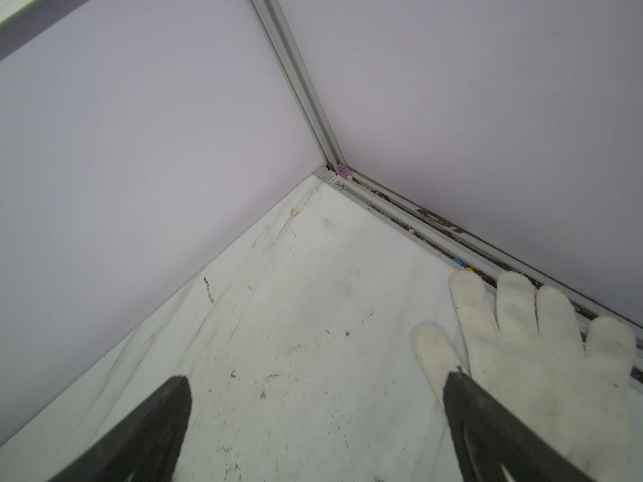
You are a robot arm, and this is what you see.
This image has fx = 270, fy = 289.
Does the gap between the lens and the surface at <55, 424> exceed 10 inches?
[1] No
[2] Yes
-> 2
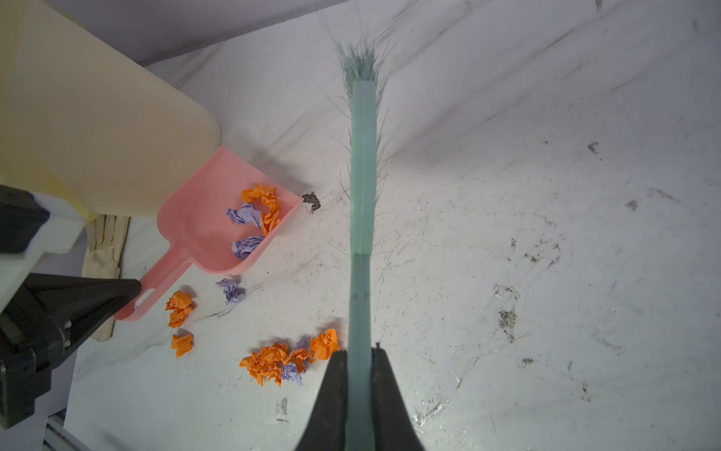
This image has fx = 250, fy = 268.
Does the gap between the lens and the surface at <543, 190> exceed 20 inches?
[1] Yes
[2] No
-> 2
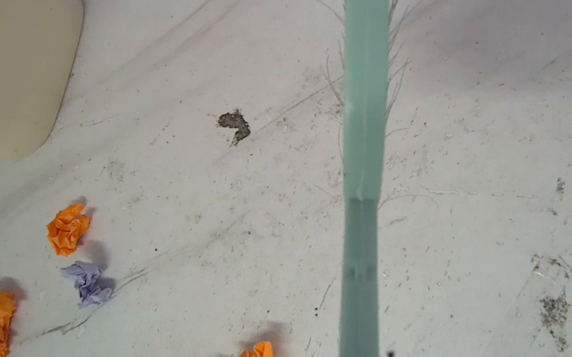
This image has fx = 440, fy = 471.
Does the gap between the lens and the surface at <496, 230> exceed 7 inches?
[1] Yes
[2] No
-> 1
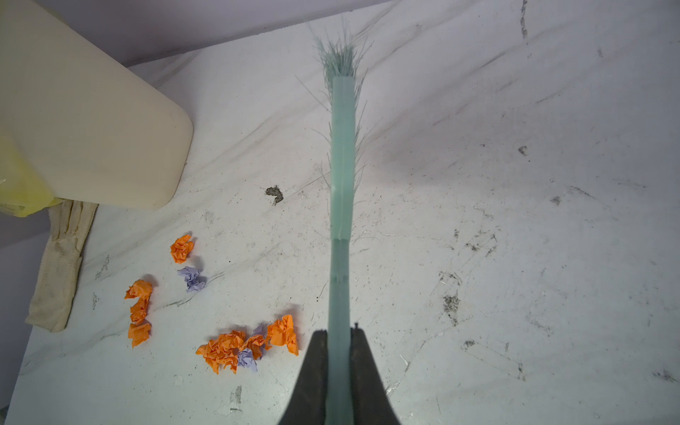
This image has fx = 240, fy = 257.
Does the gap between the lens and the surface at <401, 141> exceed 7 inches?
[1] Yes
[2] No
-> 1
